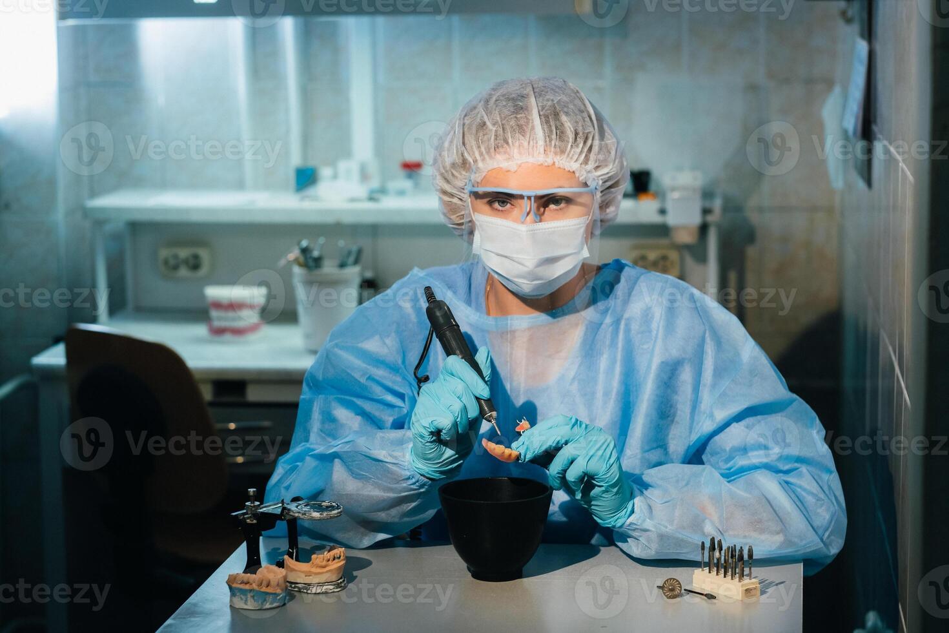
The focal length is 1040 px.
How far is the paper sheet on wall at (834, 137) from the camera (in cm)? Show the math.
Endpoints: (832, 88), (835, 190)
Real span ≈ 26.0 cm
Span in the image = √((835 - 832)² + (190 - 88)²) = 102 px
Distance = focal length × real span / span in the image = 1040 × 26.0 / 102 = 265.1 cm
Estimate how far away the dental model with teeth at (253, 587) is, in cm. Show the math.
Endpoints: (228, 587), (287, 587)
Real span ≈ 6.3 cm
Span in the image = 287 - 228 = 59 px
Distance = focal length × real span / span in the image = 1040 × 6.3 / 59 = 111.1 cm
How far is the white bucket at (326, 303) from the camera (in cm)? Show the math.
Endpoints: (317, 269), (317, 352)
Real span ≈ 20.2 cm
Span in the image = 352 - 269 = 83 px
Distance = focal length × real span / span in the image = 1040 × 20.2 / 83 = 253.1 cm
